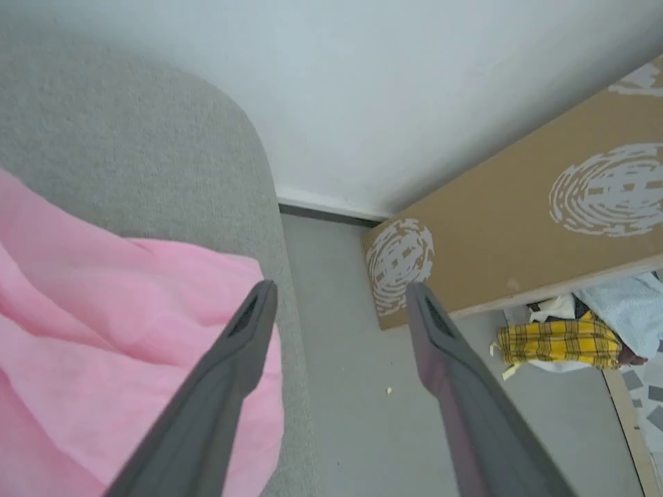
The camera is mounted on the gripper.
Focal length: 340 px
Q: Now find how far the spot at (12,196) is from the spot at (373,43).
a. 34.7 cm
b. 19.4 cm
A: a
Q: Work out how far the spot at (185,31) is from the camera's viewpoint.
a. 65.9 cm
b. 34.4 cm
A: b
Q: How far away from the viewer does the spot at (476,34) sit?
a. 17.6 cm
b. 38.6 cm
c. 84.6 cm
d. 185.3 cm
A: b
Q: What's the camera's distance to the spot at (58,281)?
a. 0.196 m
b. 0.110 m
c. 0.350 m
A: a
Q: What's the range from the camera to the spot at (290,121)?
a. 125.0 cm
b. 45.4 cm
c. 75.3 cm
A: b
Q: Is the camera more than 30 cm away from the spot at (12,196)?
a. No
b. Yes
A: a
